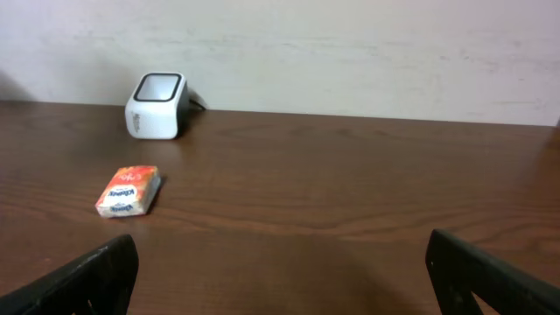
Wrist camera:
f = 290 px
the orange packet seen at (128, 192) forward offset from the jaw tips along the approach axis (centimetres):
21
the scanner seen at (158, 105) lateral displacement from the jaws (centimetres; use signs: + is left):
20
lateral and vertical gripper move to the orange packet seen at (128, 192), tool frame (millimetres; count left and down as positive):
[173, 101]
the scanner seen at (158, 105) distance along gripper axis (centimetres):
39
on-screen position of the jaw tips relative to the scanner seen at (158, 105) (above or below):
below
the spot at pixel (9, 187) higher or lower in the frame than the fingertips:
higher
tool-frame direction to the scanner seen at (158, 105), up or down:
down
